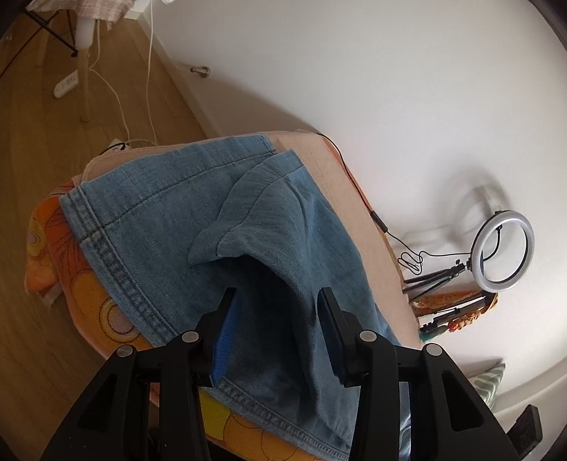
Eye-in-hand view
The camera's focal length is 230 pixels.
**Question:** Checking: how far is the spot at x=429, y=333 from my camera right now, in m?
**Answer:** 0.60

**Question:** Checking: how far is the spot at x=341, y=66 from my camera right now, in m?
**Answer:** 0.49

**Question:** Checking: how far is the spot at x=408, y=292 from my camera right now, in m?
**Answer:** 0.62

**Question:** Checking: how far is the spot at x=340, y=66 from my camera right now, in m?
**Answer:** 0.49

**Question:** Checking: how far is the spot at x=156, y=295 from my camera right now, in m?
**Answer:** 0.10

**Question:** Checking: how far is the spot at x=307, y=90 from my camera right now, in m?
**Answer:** 0.55

